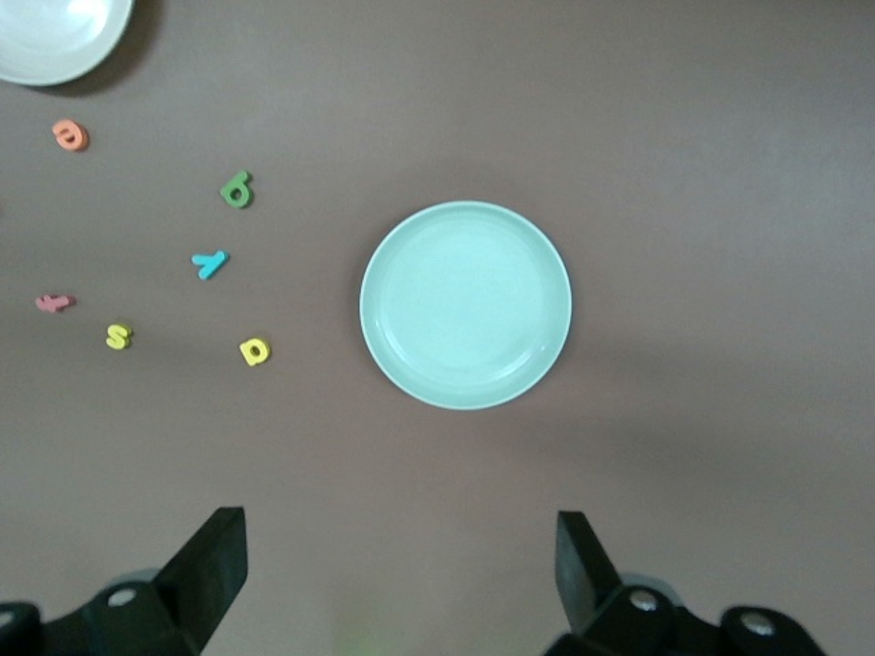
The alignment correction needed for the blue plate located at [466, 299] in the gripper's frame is 39 mm to the right and 48 mm up.
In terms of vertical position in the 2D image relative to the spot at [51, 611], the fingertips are further up.
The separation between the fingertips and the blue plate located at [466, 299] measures 364 mm.
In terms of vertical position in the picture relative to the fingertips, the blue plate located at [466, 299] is further up.
